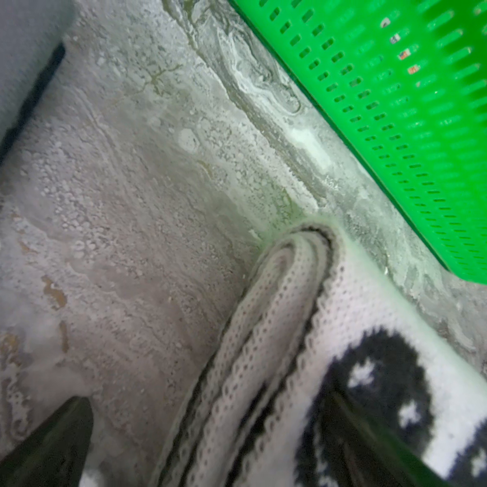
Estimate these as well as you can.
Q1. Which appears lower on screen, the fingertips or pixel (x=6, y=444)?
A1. pixel (x=6, y=444)

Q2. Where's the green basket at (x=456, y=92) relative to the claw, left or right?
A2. right

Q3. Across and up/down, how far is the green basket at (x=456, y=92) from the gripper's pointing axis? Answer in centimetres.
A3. 10.0 cm to the right / 9.1 cm up

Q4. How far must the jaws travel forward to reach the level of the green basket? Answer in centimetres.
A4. approx. 6.2 cm

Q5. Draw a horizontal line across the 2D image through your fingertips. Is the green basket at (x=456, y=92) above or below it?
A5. above

